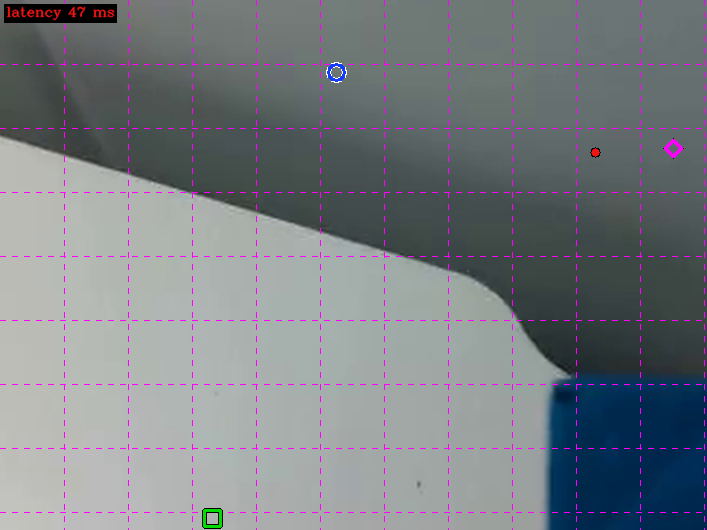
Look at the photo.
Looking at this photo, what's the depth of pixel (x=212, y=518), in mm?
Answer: About 504 millimeters.
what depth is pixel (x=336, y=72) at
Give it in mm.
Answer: 557 millimeters.
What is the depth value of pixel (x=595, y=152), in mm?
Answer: Approximately 515 millimeters.
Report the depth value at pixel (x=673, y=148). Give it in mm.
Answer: Estimated at 490 millimeters.
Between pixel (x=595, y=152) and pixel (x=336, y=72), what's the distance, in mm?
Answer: 115 millimeters or so.
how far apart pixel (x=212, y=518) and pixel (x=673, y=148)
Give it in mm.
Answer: 222 millimeters
